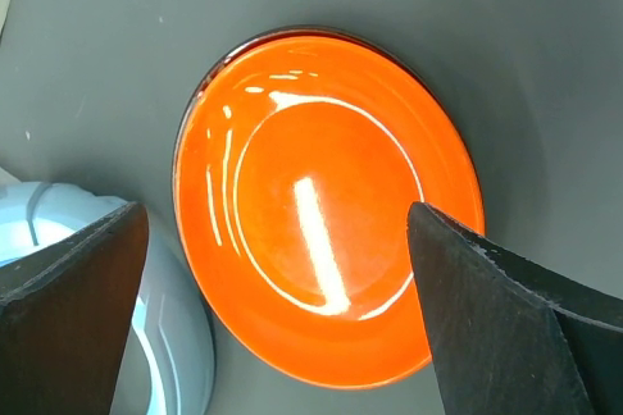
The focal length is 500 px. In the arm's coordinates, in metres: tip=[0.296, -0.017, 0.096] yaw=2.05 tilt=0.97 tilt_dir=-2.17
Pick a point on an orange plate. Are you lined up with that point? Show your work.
Orange plate: pixel (327, 205)
Where the gripper would land if lowered straight down: (378, 185)
Error right in the image ~ -0.025 m
Error up in the image ~ -0.011 m
Image right, in the arm's axes = (cos(yaw), sin(yaw)) = (cos(2.05), sin(2.05)) = (-0.461, 0.887)
Image up, in the arm's axes = (-sin(yaw), cos(yaw)) = (-0.887, -0.461)
Move = error right * image right + error up * image up = -0.025 * (-0.461, 0.887) + (-0.011) * (-0.887, -0.461) = (0.021, -0.017) m
Goal = tip + move = (0.296, -0.017) + (0.021, -0.017) = (0.317, -0.034) m
Length of the move = sqrt(0.021**2 + (-0.017)**2) = 0.027 m
Lined up (within 0.02 m)? 0.027 >= 0.02, so no
